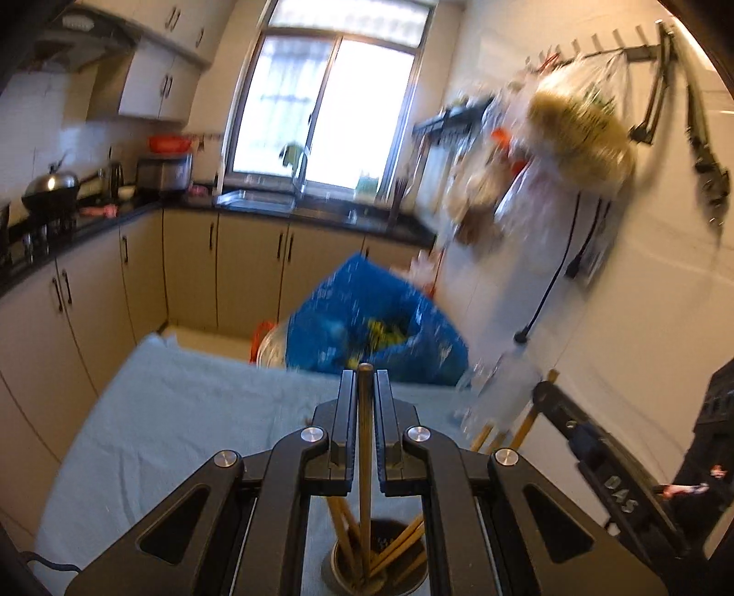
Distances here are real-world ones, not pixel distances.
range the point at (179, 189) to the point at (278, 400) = 137.2cm.
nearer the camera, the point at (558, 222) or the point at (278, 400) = The point at (278, 400).
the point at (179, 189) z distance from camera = 116.4cm.
